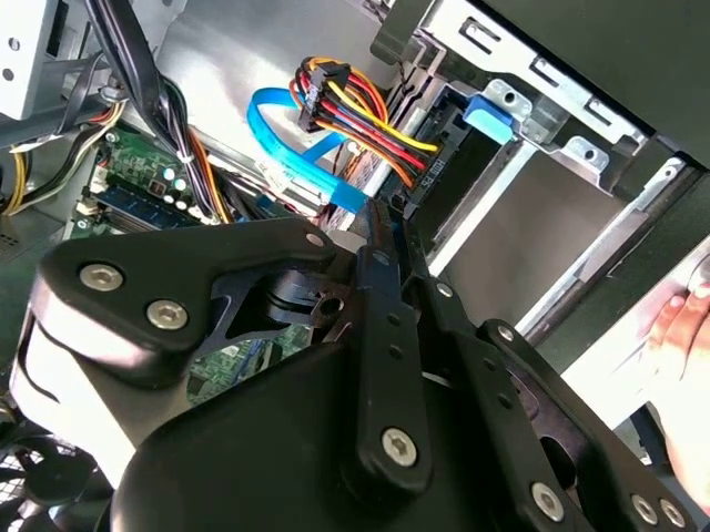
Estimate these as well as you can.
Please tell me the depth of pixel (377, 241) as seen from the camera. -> 133mm
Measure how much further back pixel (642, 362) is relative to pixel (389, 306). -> 293mm
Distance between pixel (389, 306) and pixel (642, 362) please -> 395mm
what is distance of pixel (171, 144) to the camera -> 238mm
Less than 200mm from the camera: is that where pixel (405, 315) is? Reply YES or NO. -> YES
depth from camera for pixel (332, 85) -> 149mm
